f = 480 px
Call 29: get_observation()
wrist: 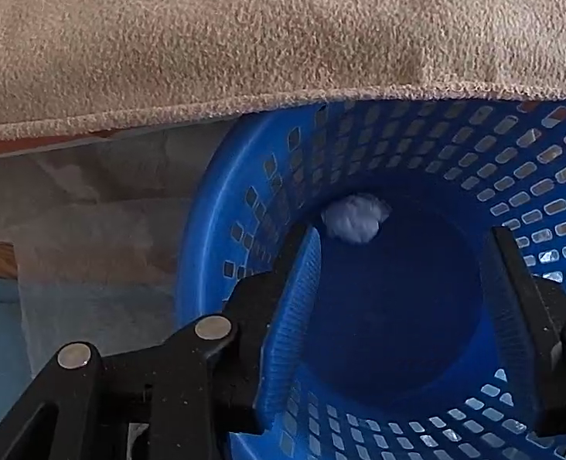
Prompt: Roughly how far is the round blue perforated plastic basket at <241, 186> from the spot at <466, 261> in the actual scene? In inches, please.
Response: Roughly 9.8 inches.

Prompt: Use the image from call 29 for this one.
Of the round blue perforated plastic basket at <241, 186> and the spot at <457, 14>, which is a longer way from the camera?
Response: The round blue perforated plastic basket at <241, 186> is the farther one.

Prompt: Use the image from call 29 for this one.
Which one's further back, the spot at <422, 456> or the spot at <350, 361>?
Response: The farther one is the spot at <350, 361>.

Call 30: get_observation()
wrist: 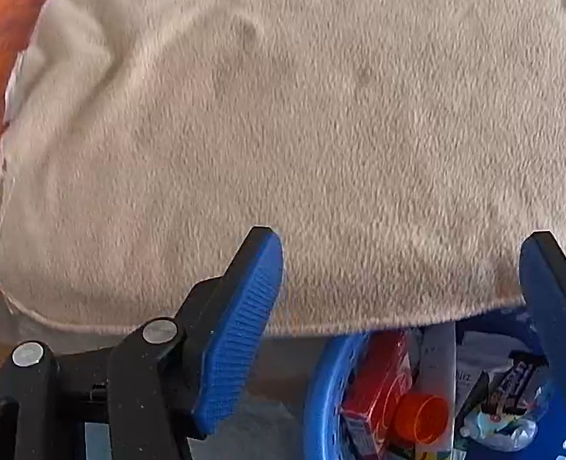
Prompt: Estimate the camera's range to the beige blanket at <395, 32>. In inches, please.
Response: Around 8.6 inches.

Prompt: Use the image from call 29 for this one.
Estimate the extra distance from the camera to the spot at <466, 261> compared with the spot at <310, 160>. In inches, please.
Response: Just about 3.8 inches.

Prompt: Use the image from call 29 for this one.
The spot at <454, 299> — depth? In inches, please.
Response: The spot at <454, 299> sits about 14.9 inches away.

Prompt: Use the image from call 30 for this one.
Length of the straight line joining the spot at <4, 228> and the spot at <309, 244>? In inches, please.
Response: My estimate is 5.9 inches.

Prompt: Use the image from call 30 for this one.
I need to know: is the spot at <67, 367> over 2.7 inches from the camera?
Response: Yes.

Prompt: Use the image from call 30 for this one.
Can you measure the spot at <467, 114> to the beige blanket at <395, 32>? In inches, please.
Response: Roughly 2.2 inches.

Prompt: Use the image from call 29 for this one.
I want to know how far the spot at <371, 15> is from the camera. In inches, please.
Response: 5.0 inches.

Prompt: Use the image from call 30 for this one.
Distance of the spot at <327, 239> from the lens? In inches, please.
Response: Looks like 7.5 inches.

